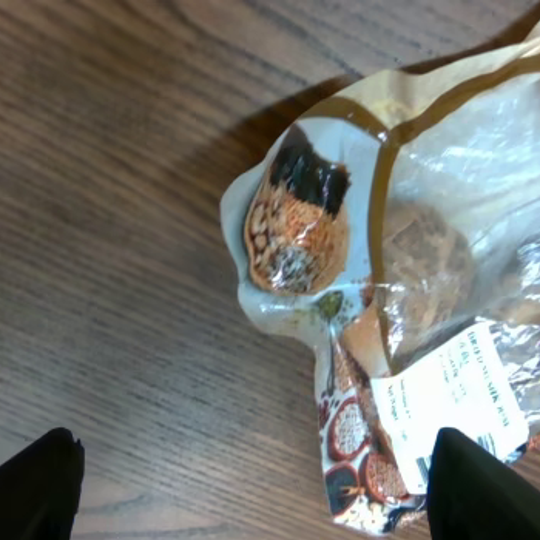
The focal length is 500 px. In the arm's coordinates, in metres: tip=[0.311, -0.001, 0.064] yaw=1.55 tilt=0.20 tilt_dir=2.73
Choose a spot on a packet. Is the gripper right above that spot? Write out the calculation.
Packet: at (480, 222)
Where the gripper would land: (227, 324)
Gap right in the picture ≈ 0.070 m
Gap up in the picture ≈ 0.036 m
Picture right, in the arm's axes = (cos(yaw), sin(yaw)) = (cos(1.55), sin(1.55)) = (0.021, 1.000)
Picture up, in the arm's axes = (-sin(yaw), cos(yaw)) = (-1.000, 0.021)
Move = gap right · picture right + gap up · picture up = 0.070 · (0.021, 1.000) + 0.036 · (-1.000, 0.021) = (-0.035, 0.071) m
New position = tip + move = (0.311, -0.001) + (-0.035, 0.071) = (0.276, 0.070) m
Distance to move = √((-0.035)² + 0.071²) = 0.079 m
Lined up (within 0.02 m)? 0.079 ≥ 0.02, so no
